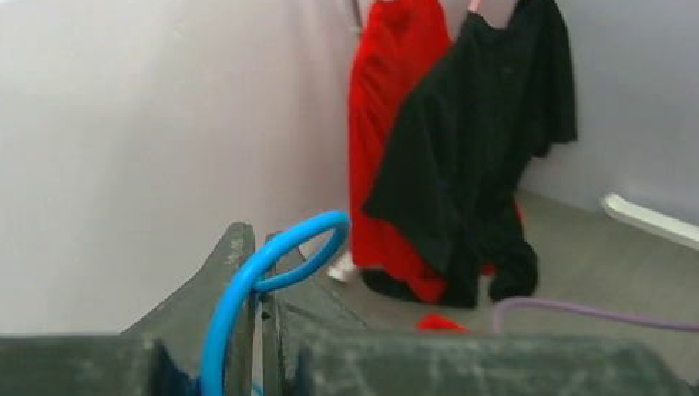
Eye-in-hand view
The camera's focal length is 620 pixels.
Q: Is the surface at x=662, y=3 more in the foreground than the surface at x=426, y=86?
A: no
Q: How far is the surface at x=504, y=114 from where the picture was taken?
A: 93.8 cm
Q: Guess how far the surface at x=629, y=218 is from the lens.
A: 102.7 cm
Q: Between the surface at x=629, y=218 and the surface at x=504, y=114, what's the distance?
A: 27.3 cm
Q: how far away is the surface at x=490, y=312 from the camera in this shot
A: 92.9 cm
